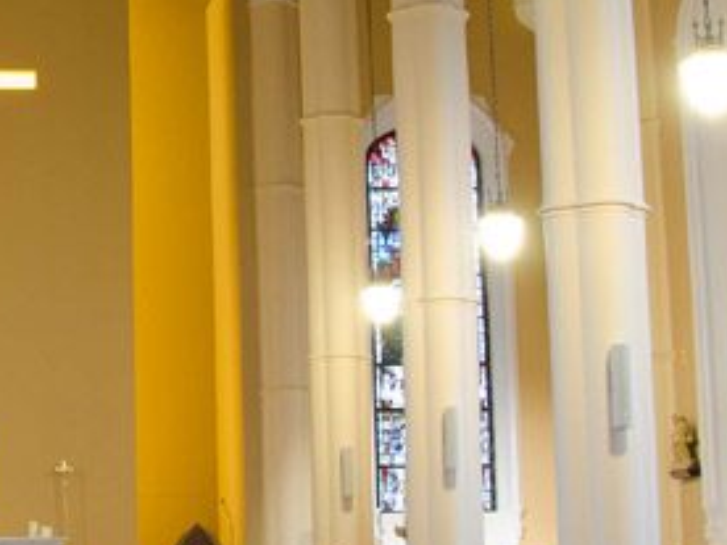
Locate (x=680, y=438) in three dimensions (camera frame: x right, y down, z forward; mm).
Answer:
(2743, 1445, 20501)

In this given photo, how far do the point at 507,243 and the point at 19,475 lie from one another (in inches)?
446

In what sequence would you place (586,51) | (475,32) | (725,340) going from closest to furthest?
(586,51), (725,340), (475,32)

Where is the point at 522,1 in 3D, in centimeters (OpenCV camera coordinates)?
(173, -299, 2516)

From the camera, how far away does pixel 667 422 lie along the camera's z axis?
2077 centimetres

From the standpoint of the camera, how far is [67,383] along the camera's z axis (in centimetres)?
2715

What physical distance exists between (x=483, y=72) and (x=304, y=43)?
4.47 meters

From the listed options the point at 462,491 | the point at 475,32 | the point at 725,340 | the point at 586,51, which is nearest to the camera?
the point at 586,51

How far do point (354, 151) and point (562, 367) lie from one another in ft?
28.4

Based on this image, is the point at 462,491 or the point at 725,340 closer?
the point at 462,491

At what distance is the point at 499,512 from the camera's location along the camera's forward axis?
24.4 metres

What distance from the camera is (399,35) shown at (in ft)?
54.1

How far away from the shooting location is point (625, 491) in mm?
12653

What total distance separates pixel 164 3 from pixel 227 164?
3.08 meters

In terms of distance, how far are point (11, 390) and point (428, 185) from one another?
1172 centimetres

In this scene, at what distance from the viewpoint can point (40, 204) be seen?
2765cm

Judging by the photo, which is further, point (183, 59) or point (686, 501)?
point (183, 59)

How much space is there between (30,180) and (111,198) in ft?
3.43

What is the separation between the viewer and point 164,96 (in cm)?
2850

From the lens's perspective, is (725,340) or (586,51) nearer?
(586,51)

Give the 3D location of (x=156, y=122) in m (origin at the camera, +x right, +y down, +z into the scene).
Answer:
(-2.60, -1.90, 28.43)

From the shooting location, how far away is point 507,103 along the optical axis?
82.7ft

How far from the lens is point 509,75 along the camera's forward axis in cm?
2535
